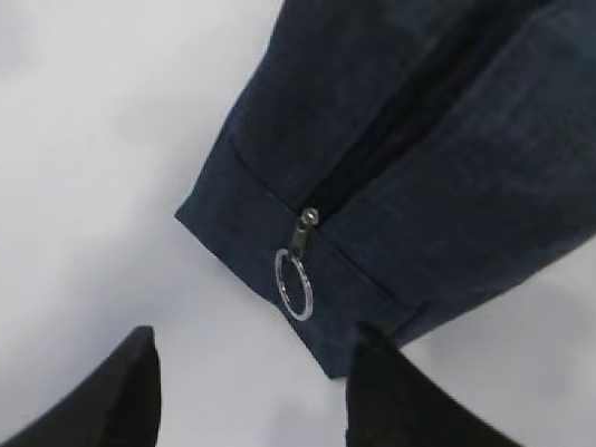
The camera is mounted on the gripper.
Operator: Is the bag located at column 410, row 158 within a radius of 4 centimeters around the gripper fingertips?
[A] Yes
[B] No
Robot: B
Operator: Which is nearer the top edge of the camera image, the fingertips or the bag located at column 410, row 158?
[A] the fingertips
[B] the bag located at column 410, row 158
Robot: B
